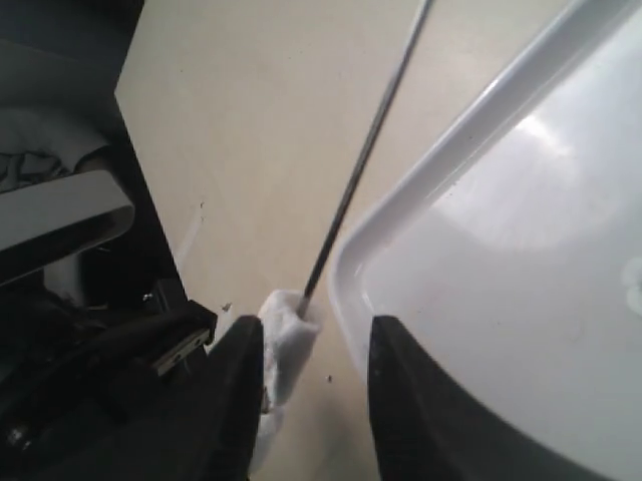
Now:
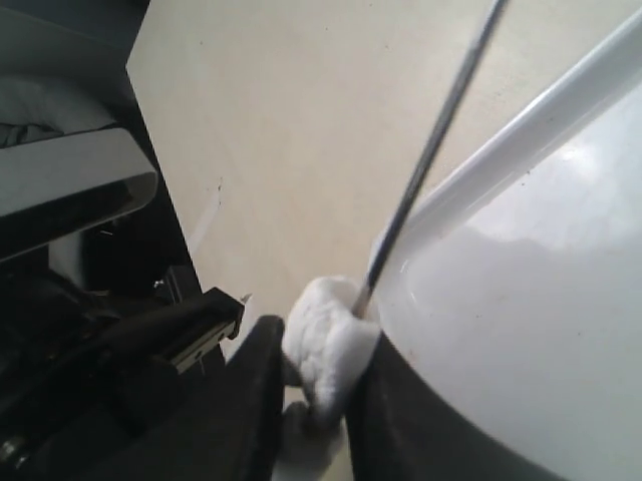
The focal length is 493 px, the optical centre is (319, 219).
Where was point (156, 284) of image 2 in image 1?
[146, 297]
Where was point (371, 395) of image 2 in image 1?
on the gripper
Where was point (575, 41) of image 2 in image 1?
[488, 69]
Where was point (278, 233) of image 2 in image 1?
[254, 246]
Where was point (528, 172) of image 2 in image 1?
[454, 184]
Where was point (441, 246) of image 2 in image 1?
[389, 250]
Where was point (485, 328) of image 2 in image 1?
[424, 321]
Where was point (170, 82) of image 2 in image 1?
[156, 108]
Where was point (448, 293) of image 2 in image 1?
[395, 292]
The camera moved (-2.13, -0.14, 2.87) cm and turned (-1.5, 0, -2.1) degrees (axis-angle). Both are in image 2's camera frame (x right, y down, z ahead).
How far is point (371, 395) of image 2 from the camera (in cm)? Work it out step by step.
Match in image 1: it moves with the camera, so can't triangulate
Depth ~ 8.6 cm
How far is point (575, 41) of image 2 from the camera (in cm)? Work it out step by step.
Match in image 1: (488, 69)
Lens distortion: small
Corrected for the turn = (488, 69) rotated by (1.5, 0, 2.1) degrees = (495, 61)
Shift in x = 495 - 575 = -80 px
Pixels from centre = 495 - 319 = 176 px
Depth = (focal length * move right - pixels from centre * move ahead) / shift = (493 * (-2.13) - 176 * 2.87) / (-80) = (-1050.09 - 505.12) / (-80) = -1555.21 / (-80) = 19.4 cm
